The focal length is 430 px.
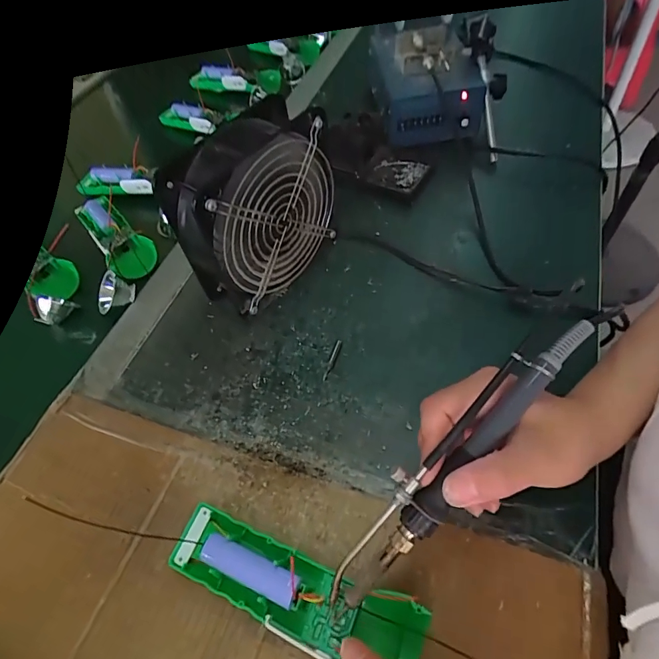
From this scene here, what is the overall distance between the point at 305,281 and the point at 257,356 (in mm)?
88

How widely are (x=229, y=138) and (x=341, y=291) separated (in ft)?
0.551

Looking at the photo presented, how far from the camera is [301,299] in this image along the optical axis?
40.6cm

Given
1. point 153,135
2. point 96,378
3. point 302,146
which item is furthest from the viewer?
point 153,135

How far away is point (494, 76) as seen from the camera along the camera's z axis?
398mm

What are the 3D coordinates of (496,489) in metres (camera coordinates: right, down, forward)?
(0.084, 0.080, 0.217)

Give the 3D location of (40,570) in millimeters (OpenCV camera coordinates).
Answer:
(-193, 161, 289)

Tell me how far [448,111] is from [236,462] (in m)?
0.389

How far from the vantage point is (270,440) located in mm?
338

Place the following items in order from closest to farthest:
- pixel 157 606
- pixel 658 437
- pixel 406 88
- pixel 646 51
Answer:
pixel 658 437 → pixel 157 606 → pixel 406 88 → pixel 646 51

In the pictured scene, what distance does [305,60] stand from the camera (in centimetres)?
52.5

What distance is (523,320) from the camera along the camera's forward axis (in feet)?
1.293

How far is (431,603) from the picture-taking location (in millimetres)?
268

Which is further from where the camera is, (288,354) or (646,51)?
(646,51)

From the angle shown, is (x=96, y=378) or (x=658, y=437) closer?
(x=658, y=437)

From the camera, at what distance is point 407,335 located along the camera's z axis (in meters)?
0.385

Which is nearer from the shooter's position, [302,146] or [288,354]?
[302,146]

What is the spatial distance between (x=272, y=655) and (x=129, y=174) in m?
0.457

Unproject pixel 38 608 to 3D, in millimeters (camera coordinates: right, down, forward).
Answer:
(-187, 179, 278)

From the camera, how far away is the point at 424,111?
441 millimetres

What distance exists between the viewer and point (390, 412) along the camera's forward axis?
1.141 ft

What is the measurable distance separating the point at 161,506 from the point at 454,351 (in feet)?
0.864

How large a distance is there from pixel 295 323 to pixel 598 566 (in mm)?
282
